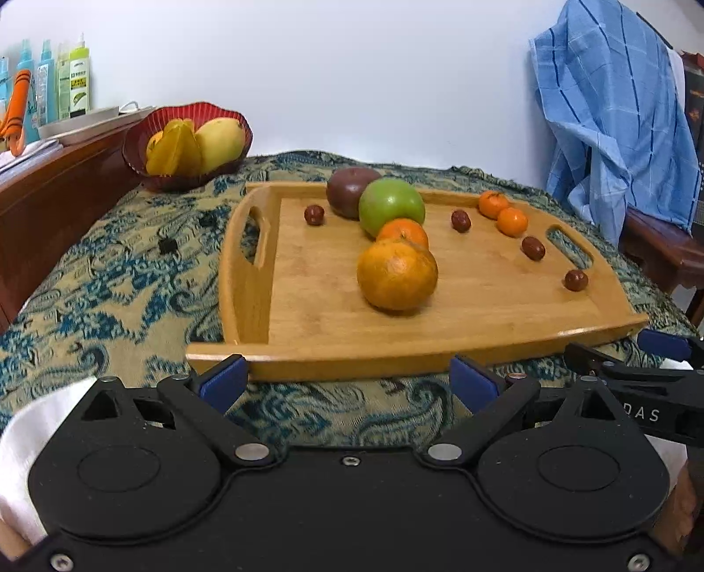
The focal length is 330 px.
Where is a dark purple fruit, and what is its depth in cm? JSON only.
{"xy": [346, 185], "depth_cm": 31.5}
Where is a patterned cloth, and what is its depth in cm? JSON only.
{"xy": [121, 308], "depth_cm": 20.9}
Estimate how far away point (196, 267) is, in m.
0.253
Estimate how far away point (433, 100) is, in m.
0.646
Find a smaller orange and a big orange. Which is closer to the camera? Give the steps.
Smaller orange: at (407, 229), depth ≈ 24.7 cm
Big orange: at (397, 273), depth ≈ 19.3 cm
Compare the depths: 19.3 < 24.7
Closer: big orange
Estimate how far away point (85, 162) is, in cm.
33.6
